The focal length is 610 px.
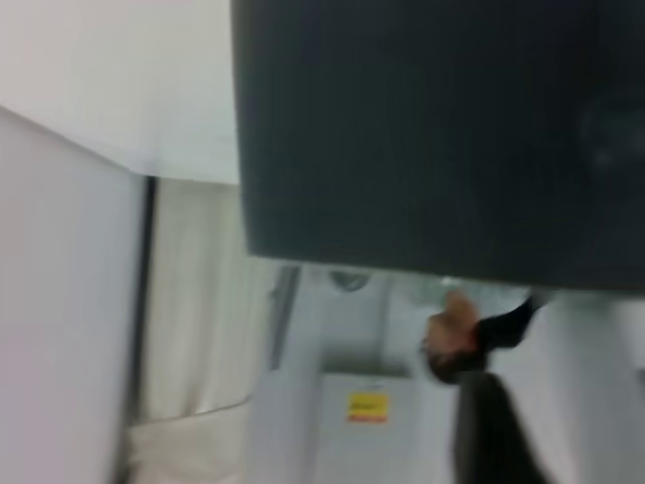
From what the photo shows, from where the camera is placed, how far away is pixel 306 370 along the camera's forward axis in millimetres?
2346

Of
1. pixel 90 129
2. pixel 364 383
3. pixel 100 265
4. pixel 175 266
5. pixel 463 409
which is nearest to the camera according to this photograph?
pixel 463 409

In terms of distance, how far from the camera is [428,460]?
2315 millimetres

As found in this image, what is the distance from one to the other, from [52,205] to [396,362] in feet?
6.464

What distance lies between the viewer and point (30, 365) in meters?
0.524

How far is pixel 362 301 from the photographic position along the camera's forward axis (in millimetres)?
2381

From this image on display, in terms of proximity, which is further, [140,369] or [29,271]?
[140,369]

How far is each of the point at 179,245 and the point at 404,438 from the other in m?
1.759

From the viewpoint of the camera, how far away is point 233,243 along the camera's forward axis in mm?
790

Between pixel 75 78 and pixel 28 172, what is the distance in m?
0.175

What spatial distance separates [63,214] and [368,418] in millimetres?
1933

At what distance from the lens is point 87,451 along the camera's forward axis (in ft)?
2.290

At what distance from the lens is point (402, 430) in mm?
2306

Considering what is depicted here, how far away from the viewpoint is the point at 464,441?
98mm

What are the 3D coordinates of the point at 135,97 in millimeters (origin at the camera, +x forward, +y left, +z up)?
(351, 103, 85)

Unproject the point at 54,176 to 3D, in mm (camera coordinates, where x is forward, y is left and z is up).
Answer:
(511, 217, 58)

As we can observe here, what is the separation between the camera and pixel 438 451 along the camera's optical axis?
2.317 m

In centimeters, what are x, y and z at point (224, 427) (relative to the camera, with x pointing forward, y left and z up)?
(81.8, 12.3, -23.9)

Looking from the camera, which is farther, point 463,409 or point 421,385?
point 421,385

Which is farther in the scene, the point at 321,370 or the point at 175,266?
the point at 321,370

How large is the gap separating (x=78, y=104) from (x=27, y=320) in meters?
0.210

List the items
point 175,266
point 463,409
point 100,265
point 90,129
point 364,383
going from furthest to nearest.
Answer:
point 364,383 > point 175,266 > point 100,265 > point 90,129 > point 463,409

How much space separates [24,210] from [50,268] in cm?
7.6
